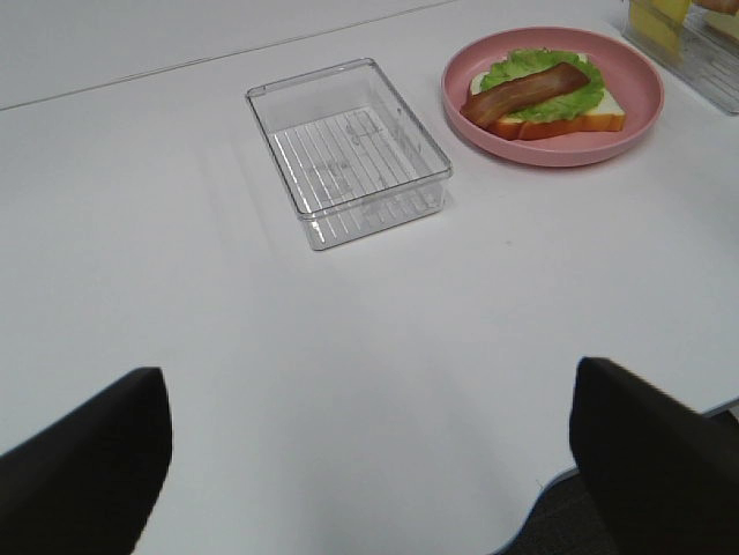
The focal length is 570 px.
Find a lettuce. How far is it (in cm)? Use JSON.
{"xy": [522, 63], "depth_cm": 58.8}
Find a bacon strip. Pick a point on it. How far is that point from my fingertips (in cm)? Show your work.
Where the fingertips would meet: pixel (366, 402), depth ≈ 12.1 cm
Bacon strip: pixel (520, 93), depth ≈ 54.8 cm
Forward = object depth − fingertip depth = 54.8 − 12.1 = 42.7 cm
Right of the fingertips ≈ 14.7 cm
Down from the fingertips ≈ -18.4 cm
Distance = √(forward² + right² + down²) = √(42.7² + 14.7² + (-18.4)²) = 48.8 cm
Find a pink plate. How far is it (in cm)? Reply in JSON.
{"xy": [632, 80], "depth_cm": 57.8}
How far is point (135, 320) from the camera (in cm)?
44.2
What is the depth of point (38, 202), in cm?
53.6
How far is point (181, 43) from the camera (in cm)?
71.3
